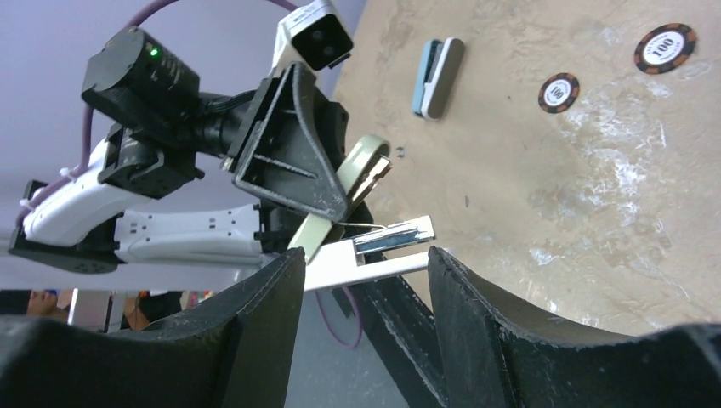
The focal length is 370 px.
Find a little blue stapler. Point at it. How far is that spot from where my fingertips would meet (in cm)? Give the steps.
Where the fingertips would meet: pixel (362, 274), depth ~ 14.8 cm
Little blue stapler: pixel (441, 57), depth ~ 46.6 cm
Forward = object depth - fingertip depth = 46.6 - 14.8 = 31.8 cm
Right of the fingertips ~ 9.6 cm
Down from the fingertips ~ -21.8 cm
Total distance = sqrt(forward**2 + right**2 + down**2) = sqrt(31.8**2 + 9.6**2 + (-21.8)**2) = 39.7 cm
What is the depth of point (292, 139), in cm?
26.2
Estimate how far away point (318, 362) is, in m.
0.65
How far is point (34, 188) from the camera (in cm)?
44.5
